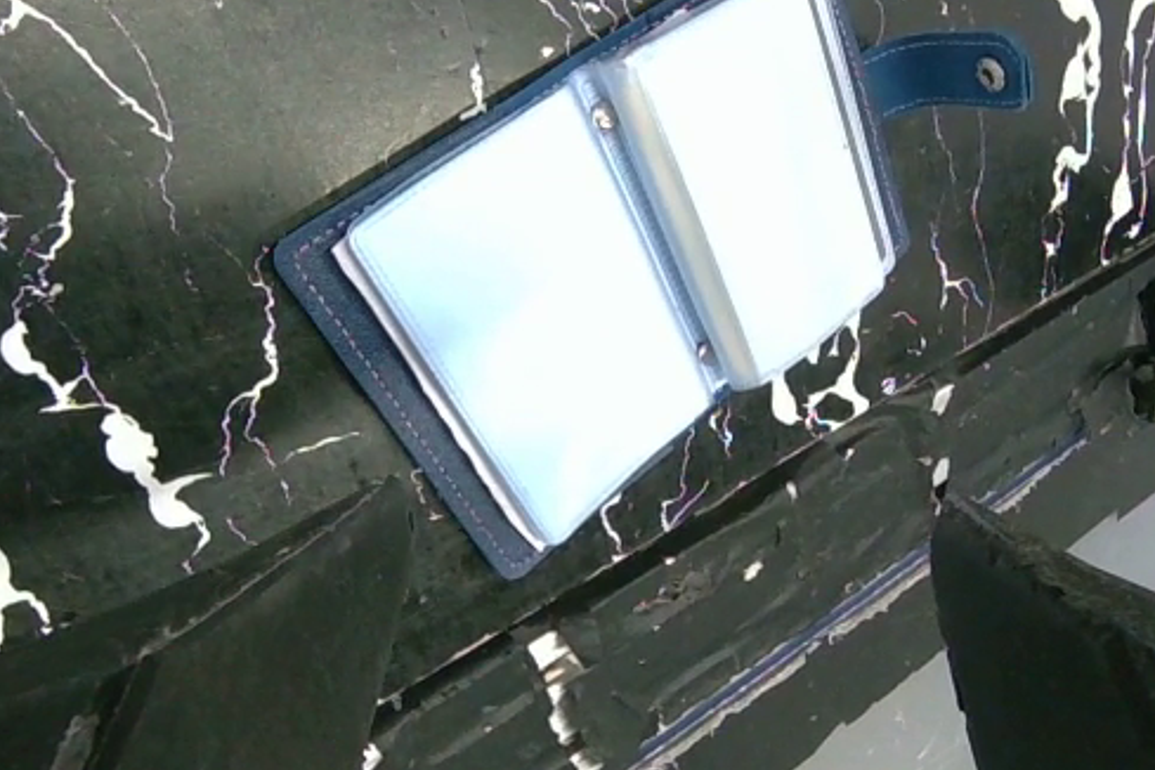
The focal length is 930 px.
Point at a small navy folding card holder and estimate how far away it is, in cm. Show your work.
Pixel: (629, 244)
Edge pixels: (569, 60), (795, 360)
Span in the image = sqrt((795 - 569)^2 + (360 - 60)^2) = 376 px
True span ≈ 9.9 cm
Distance = focal length * true span / span in the image = 930 * 9.9 / 376 = 24.5 cm
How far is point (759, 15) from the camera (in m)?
0.22
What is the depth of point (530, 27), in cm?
20.5
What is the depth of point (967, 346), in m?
0.33
